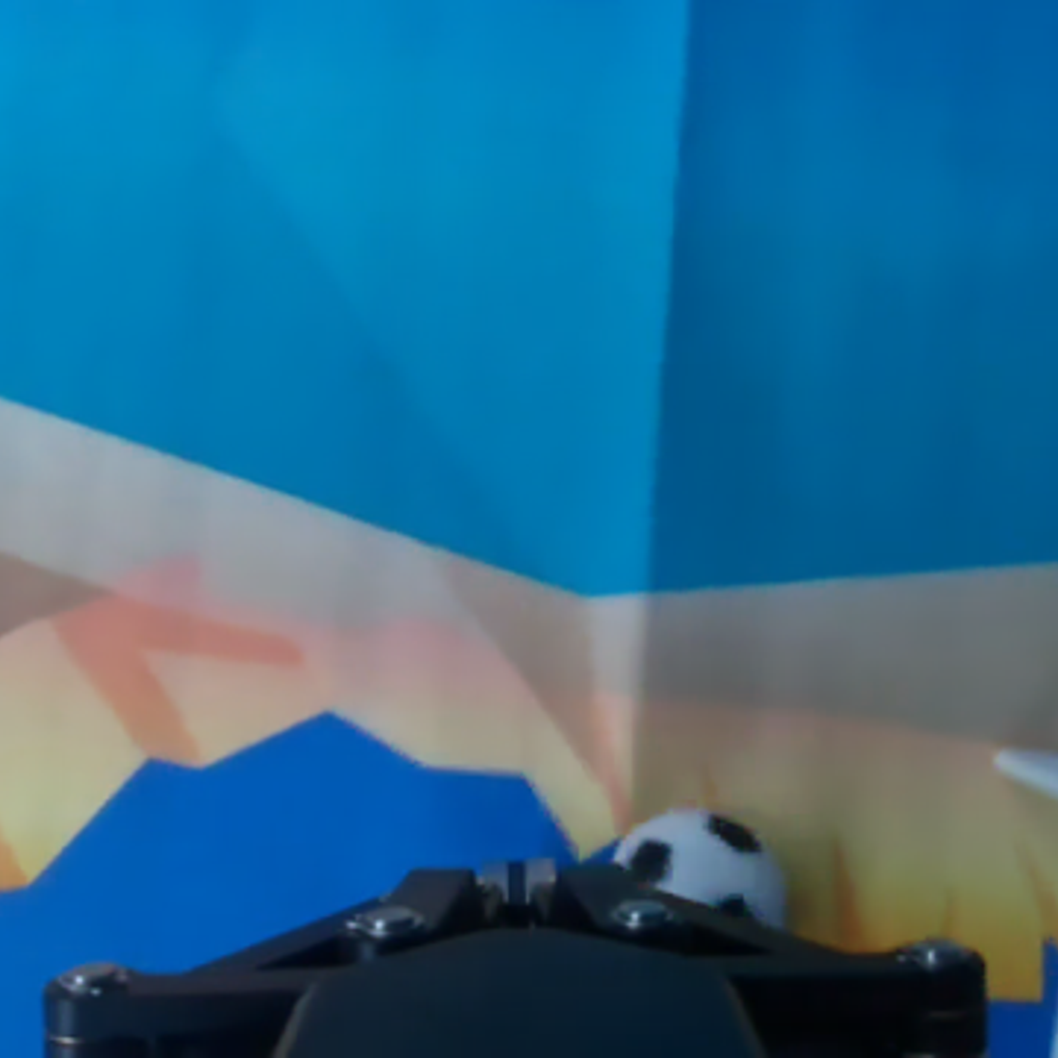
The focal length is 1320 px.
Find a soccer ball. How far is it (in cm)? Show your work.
Location: (692, 853)
Opposite edges: (630, 834), (784, 883)
Apparent span = √((784 - 630)² + (883 - 834)²) = 162 px
Physical span ≈ 3.1 cm
Depth = focal length · physical span / apparent span = 1320 · 3.1 / 162 = 25.3 cm
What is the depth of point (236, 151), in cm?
28.9
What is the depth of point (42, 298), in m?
0.287
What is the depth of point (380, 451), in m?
0.283
